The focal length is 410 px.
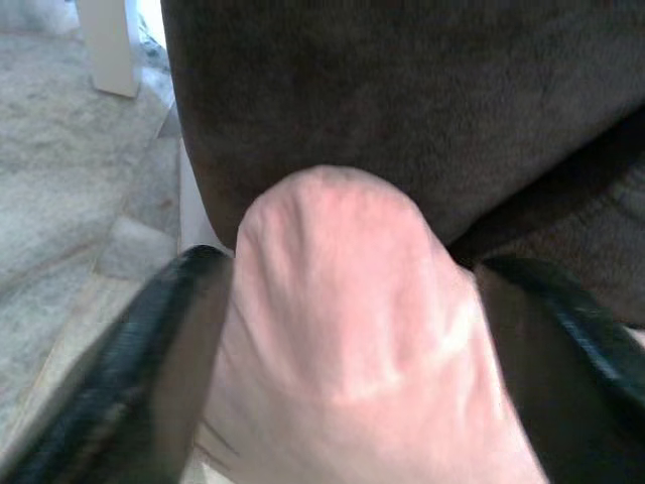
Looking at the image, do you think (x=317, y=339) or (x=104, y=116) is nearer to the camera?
(x=317, y=339)

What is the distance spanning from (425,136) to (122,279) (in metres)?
0.39

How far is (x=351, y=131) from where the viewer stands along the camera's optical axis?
0.21 m

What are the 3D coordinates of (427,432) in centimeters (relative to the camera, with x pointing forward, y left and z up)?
(19.3, -5.1, -9.3)

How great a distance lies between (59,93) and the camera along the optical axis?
1.712 ft

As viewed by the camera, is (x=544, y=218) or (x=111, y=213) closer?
(x=544, y=218)

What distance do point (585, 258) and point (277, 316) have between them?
0.550 ft

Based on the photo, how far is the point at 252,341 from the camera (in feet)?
0.70

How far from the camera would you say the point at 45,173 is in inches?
18.87

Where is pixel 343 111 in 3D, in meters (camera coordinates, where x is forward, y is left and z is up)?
(0.197, -0.010, 0.061)

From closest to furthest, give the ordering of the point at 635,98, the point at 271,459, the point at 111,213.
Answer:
the point at 635,98, the point at 271,459, the point at 111,213

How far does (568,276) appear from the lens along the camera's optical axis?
7.9cm

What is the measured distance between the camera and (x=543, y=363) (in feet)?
0.24

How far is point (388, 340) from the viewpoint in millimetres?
183

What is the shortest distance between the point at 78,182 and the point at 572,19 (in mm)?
513

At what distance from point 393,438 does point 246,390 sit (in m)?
0.08

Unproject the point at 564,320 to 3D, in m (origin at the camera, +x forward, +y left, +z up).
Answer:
(0.067, -0.040, -0.014)

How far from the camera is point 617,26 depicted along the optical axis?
0.14m

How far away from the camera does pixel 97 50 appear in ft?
1.59

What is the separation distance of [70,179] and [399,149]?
43.8 cm

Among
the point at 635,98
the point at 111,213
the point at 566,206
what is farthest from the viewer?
the point at 111,213

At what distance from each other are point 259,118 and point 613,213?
7.15 inches

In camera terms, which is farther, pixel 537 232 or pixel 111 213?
pixel 111 213
